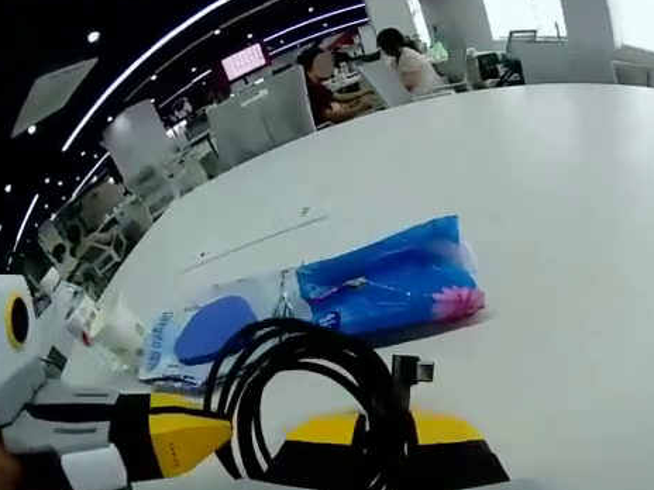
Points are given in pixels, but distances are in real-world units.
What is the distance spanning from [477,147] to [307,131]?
69.5 centimetres

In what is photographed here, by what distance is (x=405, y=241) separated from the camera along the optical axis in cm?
21.7

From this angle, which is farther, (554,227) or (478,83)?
(478,83)

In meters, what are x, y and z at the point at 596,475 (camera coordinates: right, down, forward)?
(0.137, 0.120, 0.069)

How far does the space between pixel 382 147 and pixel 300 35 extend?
5710 millimetres

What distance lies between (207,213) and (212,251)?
25.0 cm

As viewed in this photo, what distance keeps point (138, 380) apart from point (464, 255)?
1.306 feet

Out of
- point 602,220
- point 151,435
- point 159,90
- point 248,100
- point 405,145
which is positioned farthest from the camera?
point 159,90

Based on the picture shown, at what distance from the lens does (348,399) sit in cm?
18.4

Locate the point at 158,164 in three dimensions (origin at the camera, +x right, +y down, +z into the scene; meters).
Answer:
(-1.736, -0.854, 2.609)

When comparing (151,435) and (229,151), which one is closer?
(151,435)

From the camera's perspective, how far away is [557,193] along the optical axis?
0.851ft

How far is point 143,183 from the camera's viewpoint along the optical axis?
8.736 ft

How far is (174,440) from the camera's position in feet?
0.349

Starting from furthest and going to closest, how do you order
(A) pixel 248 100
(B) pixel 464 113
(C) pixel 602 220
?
(A) pixel 248 100 > (B) pixel 464 113 > (C) pixel 602 220

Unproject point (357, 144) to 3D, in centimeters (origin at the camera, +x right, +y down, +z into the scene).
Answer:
(6.2, -22.8, 64.4)

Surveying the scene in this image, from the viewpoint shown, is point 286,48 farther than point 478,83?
Yes

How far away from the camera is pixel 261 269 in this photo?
1.208 feet

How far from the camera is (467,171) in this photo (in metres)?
0.367

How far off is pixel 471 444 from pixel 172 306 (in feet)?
1.432

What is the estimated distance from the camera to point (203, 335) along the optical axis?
0.943 feet

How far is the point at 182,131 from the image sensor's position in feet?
11.579

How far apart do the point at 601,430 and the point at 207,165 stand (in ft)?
13.216
